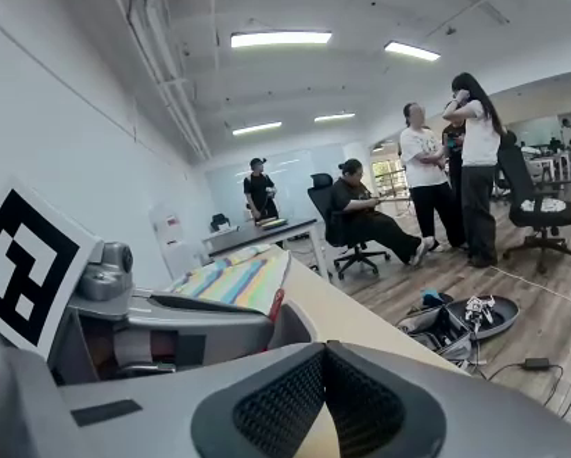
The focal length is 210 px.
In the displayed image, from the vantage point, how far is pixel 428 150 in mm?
1647

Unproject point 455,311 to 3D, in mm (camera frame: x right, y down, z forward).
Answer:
(932, 464, 881)

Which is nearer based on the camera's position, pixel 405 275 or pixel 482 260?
pixel 482 260

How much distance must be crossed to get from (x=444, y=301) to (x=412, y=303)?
0.906ft

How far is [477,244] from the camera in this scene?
4.064 ft

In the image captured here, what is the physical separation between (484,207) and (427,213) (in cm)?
67.6

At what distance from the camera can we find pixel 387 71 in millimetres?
4074

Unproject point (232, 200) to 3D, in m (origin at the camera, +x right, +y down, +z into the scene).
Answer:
(-1.419, -0.751, 5.600)

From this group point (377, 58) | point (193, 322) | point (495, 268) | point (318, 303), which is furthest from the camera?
point (377, 58)

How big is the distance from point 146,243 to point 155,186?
0.983m

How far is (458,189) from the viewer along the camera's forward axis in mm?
1635

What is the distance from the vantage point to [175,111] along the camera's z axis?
9.242ft

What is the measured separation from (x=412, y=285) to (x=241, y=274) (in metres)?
1.451

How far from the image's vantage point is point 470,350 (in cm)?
66.1

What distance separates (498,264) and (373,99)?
5.829 m

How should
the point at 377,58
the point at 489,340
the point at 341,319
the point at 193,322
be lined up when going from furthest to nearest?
1. the point at 377,58
2. the point at 489,340
3. the point at 341,319
4. the point at 193,322

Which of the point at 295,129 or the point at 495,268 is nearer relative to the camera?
the point at 495,268

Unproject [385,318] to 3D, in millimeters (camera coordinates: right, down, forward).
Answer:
(657, 604, 1222)

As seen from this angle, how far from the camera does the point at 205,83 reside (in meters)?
3.658

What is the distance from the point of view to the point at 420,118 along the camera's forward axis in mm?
1662

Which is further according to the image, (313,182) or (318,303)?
(313,182)

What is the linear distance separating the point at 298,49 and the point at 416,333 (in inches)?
174.42

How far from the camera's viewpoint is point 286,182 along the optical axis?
5.490 metres
